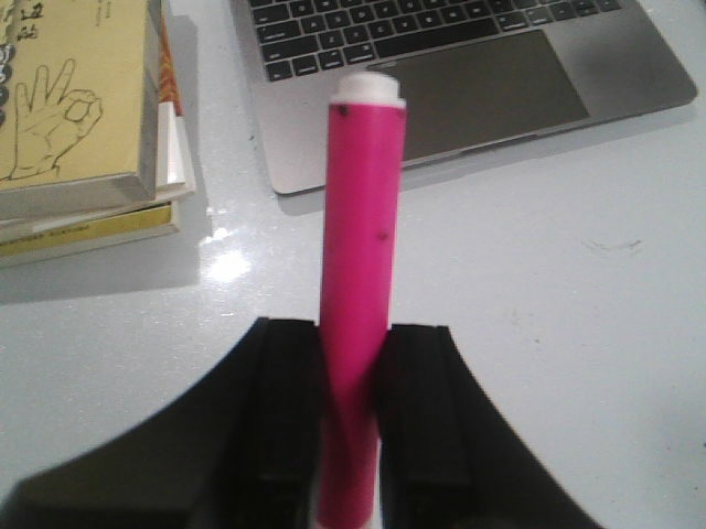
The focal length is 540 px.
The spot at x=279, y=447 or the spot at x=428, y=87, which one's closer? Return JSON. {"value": "spot at x=279, y=447"}
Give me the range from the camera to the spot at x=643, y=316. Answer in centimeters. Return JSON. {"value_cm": 31.9}
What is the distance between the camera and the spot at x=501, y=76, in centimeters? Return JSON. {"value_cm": 38.6}
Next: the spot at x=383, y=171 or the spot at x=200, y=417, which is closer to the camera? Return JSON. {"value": "spot at x=200, y=417"}
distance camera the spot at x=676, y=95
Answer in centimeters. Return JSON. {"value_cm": 37.9}
